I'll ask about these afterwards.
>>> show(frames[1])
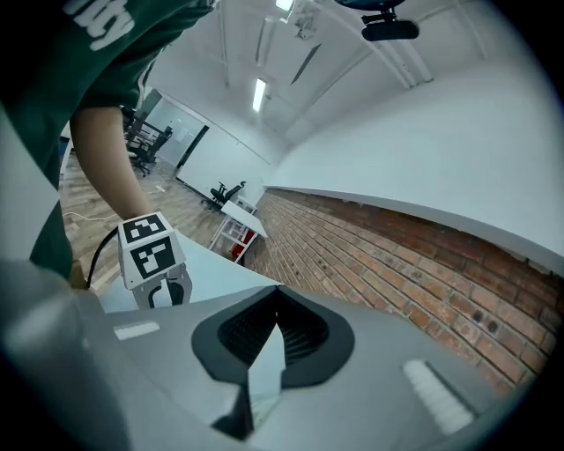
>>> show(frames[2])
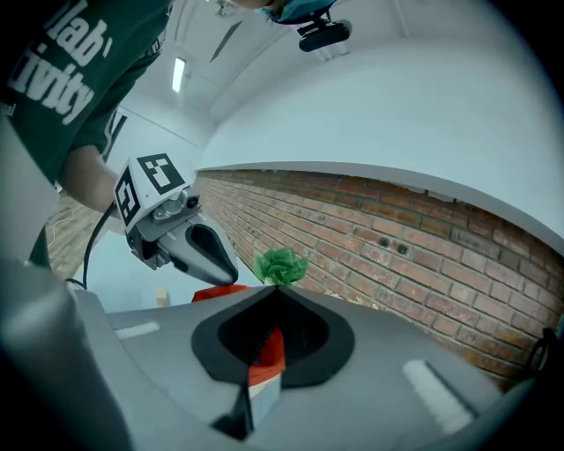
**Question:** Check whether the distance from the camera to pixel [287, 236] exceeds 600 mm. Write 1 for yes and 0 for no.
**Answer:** 1

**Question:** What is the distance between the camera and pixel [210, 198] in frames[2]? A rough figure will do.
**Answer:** 1868 mm.

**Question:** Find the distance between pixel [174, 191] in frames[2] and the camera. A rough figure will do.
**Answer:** Maybe 136 mm.

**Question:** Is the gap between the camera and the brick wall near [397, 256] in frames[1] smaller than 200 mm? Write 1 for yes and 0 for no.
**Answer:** 0

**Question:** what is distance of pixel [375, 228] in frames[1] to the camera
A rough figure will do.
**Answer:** About 644 mm.

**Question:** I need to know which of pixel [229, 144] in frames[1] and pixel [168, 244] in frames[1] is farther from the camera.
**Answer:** Pixel [229, 144] in frames[1].

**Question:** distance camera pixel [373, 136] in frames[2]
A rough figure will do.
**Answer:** Roughly 416 mm.

